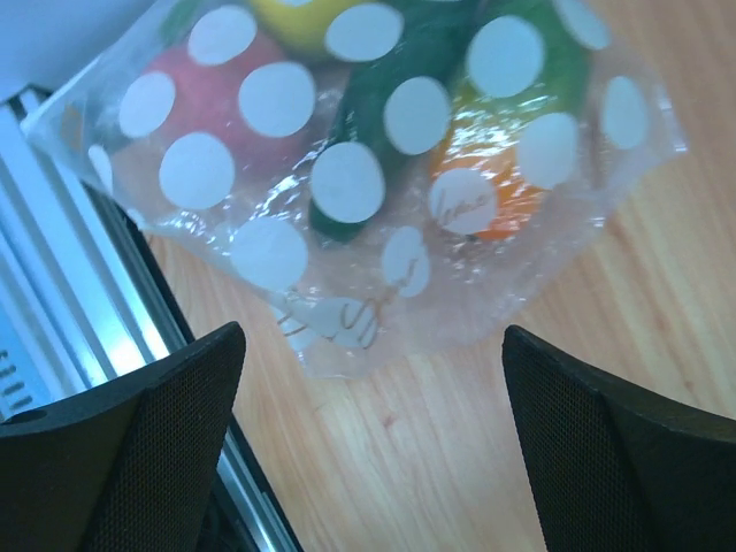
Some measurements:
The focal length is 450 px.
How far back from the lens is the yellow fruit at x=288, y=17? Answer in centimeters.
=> I'd say 17.7 centimeters.
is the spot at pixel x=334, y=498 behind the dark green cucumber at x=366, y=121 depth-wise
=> Yes
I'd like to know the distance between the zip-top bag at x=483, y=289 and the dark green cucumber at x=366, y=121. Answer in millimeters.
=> Estimated: 122 millimeters.
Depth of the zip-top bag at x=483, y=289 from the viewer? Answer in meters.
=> I'd estimate 0.253 meters.
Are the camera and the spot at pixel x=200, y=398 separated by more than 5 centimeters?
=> Yes
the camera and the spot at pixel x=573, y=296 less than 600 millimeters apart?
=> Yes
